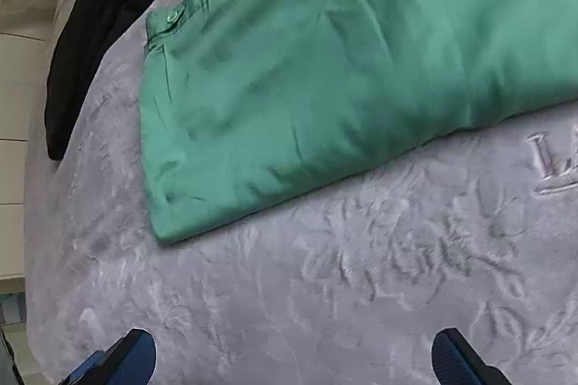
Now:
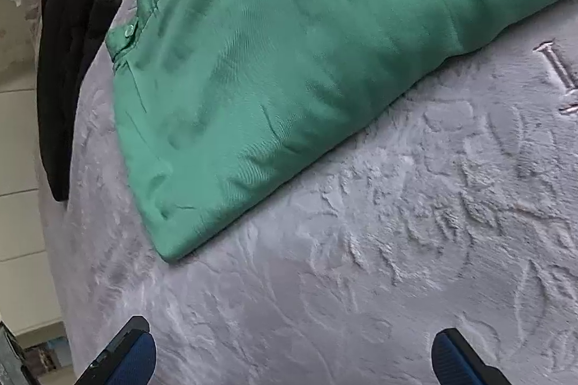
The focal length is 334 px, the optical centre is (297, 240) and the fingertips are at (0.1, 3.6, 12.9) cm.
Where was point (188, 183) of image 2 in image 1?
[202, 176]
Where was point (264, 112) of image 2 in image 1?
[293, 133]
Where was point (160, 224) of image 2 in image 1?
[163, 207]
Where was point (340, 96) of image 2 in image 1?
[364, 139]
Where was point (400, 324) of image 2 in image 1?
[371, 335]
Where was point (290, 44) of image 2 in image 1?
[331, 83]
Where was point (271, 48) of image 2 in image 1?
[312, 80]
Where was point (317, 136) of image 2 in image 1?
[335, 166]
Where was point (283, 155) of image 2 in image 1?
[301, 174]
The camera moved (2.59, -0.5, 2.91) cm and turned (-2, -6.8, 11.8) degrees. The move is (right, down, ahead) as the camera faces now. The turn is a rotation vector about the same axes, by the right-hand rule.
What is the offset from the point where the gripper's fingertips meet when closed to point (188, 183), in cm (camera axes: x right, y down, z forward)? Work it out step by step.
Same point in image 1: (202, 176)
Lens distortion: small
Without the rotation = (202, 176) rotated by (2, 6.8, -11.8) degrees = (231, 182)
Shift in x = 231 − 188 = 43 px
Pixels from centre = 231 − 297 = -66 px
Depth = (focal length × move right − pixels from centre × move ahead) / shift = (334 × 2.59 − (-66) × 2.91) / 43 = (865.06 − (-192.06)) / 43 = 1057.12 / 43 = 24.6 cm
Right of the camera ≈ -8.5 cm
Down from the camera ≈ -4.4 cm
Offset = (right, down, depth) − fingertips = (-8.5, -4.4, 24.6) − (0.1, 3.6, 12.9) = (-8.6, -8.0, 11.7) cm
Is that point where the fingertips would close? no
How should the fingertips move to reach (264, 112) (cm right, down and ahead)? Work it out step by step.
Same point in image 1: (293, 133)
Lens distortion: small
Without the rotation = (293, 133) rotated by (2, 6.8, -11.8) degrees = (309, 119)
Shift in x = 309 − 264 = 45 px
Pixels from centre = 309 − 297 = 12 px
Depth = (focal length × move right − pixels from centre × move ahead) / shift = (334 × 2.59 − 12 × 2.91) / 45 = (865.06 − 34.92) / 45 = 830.14 / 45 = 18.4 cm
Right of the camera ≈ -1.9 cm
Down from the camera ≈ -7.5 cm
Offset = (right, down, depth) − fingertips = (-1.9, -7.5, 18.4) − (0.1, 3.6, 12.9) = (-2.0, -11.1, 5.5) cm
Is that point where the fingertips would close? no
